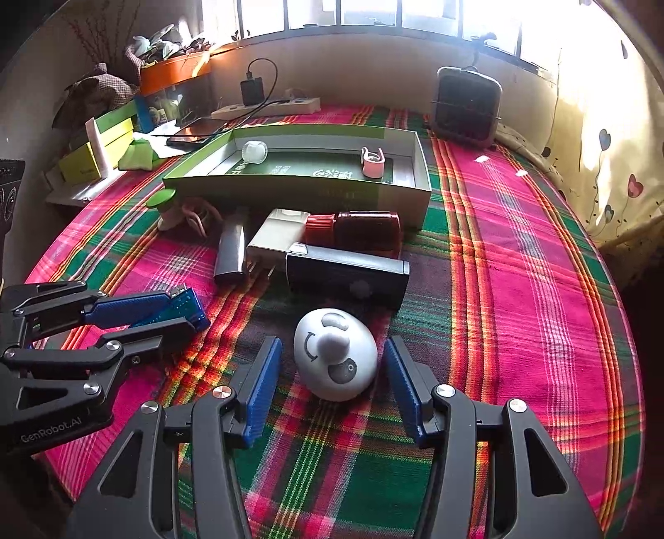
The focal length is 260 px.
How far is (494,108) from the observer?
269mm

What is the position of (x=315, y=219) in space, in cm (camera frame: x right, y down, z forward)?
(-0.9, -3.6, 15.4)

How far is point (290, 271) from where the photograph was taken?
5.45 inches

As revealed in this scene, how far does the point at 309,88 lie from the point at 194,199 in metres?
0.514

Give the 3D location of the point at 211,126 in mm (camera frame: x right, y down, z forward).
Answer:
(-234, -299, 399)

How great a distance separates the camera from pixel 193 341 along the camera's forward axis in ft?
0.425

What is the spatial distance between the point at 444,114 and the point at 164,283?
17.33 inches

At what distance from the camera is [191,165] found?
0.232 metres

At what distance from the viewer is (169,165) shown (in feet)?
1.045

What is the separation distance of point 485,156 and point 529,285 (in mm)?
277

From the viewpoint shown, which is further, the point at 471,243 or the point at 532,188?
the point at 532,188

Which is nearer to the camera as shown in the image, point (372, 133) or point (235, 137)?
point (372, 133)

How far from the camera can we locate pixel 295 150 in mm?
292

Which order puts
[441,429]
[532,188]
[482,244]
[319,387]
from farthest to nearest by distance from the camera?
1. [532,188]
2. [482,244]
3. [319,387]
4. [441,429]

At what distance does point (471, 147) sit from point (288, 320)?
40.3cm

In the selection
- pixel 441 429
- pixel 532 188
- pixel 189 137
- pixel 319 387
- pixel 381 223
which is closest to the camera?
pixel 441 429

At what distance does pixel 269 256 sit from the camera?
15.3cm

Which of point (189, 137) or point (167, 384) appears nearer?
point (167, 384)

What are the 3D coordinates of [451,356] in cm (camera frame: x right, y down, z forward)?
(6.4, 4.2, 12.0)

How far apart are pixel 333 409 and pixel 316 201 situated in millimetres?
144

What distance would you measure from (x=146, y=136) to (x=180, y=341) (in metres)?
0.381

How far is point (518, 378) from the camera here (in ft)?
0.349

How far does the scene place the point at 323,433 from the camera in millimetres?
99
